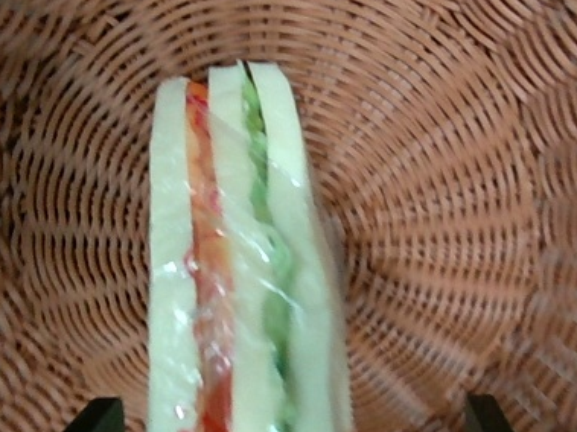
1. Camera distance of the point near (241,312) (millimetres)?
156
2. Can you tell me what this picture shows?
A plastic-wrapped sandwich with pale bread and red-orange and green fillings lies in a brown woven basket, with dark gripper tips at the bottom edge.
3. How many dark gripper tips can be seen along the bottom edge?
Two.
